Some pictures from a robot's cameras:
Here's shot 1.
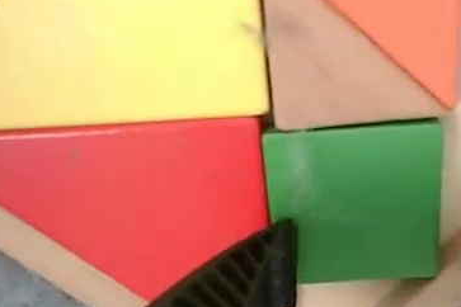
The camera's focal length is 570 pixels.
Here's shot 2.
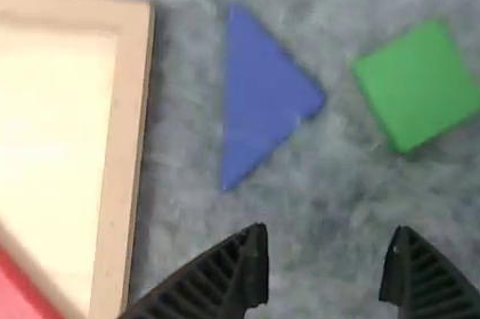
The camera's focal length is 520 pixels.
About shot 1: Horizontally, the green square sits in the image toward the right.
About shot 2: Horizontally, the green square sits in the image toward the right.
